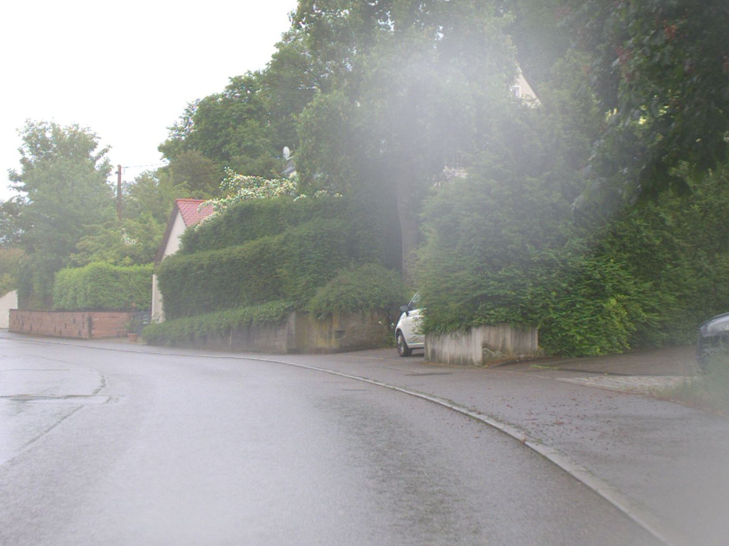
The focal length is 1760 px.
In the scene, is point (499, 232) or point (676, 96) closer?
point (676, 96)

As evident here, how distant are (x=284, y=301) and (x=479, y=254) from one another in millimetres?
19232

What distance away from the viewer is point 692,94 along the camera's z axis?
50.8 feet

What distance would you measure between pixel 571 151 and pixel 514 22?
20309 mm

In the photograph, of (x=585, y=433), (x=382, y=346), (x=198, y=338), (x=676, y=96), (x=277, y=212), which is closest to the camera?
(x=676, y=96)

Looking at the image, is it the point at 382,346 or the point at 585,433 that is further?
the point at 382,346

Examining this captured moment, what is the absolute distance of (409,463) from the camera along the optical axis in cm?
1244

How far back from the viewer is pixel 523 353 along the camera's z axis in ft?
98.6

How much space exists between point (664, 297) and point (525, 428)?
16800 mm

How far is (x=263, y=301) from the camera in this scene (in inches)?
2111

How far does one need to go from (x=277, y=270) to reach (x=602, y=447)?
39296mm

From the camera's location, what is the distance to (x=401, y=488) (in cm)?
1124

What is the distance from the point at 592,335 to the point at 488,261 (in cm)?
222

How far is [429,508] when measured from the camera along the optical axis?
10311 millimetres

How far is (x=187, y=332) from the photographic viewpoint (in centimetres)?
6201

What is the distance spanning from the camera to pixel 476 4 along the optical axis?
155ft

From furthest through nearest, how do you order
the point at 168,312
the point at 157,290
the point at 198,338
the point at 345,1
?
the point at 157,290, the point at 168,312, the point at 198,338, the point at 345,1

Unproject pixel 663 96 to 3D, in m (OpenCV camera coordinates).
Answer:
(2.31, -1.36, 13.68)

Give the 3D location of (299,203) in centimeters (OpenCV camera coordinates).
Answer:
(-198, -211, 5386)

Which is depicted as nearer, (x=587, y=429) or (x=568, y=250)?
(x=587, y=429)

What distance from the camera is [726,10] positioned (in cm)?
1392

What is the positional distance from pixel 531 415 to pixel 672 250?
50.4 feet

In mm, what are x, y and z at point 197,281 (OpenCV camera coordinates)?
(-5872, 322, 62175)
